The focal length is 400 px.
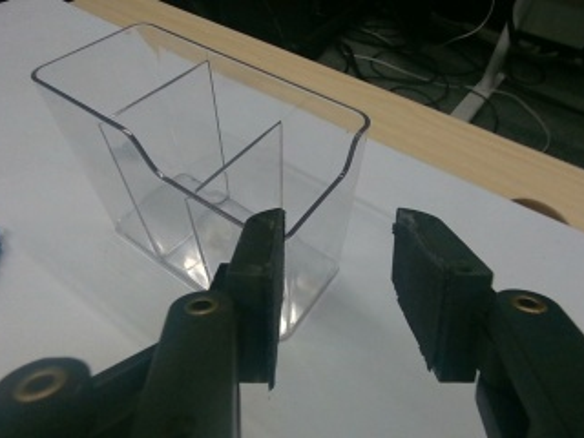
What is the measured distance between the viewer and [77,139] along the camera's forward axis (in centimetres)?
17.8

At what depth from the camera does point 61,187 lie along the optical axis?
0.861 feet

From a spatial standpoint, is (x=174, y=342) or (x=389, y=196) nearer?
(x=174, y=342)

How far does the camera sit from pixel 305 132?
17.3 centimetres

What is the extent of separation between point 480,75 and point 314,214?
5.662 ft

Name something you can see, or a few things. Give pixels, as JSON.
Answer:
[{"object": "organizer", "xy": [201, 156]}]

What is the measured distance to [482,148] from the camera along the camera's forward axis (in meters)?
0.330

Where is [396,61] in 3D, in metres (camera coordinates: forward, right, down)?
(1.634, 0.438, -0.658)

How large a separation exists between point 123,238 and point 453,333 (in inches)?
8.28

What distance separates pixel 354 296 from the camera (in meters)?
0.214

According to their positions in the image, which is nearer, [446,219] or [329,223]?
[329,223]

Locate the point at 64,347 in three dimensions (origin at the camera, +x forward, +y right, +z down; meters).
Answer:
(0.195, -0.110, 0.063)

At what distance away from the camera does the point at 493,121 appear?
1408mm

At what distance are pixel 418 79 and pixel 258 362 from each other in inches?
65.65

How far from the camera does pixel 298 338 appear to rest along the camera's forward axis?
0.199 m

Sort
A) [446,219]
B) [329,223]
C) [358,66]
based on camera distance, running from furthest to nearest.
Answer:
[358,66], [446,219], [329,223]

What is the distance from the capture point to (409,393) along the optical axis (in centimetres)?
18.3

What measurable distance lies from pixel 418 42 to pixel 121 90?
1.475 meters
